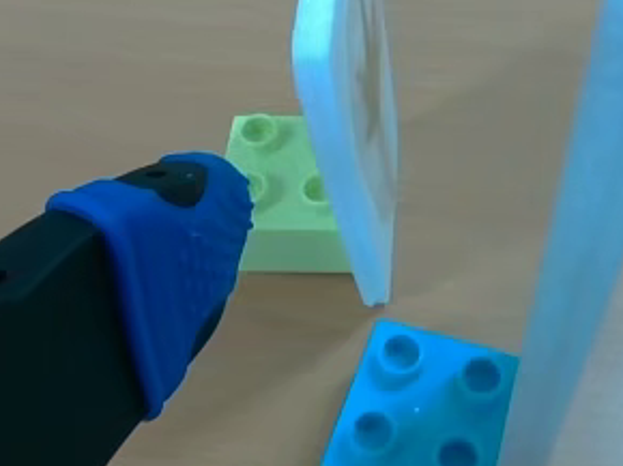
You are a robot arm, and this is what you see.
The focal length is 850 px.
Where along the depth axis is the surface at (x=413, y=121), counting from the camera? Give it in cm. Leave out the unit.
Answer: 22.2
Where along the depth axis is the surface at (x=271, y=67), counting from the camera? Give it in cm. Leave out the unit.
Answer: 23.7
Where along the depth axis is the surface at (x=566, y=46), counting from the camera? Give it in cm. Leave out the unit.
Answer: 23.1
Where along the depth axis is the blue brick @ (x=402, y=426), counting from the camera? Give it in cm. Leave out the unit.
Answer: 15.7
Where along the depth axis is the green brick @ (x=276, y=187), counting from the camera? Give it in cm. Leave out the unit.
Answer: 18.8
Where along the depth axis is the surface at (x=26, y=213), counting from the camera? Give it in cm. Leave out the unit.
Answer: 21.9
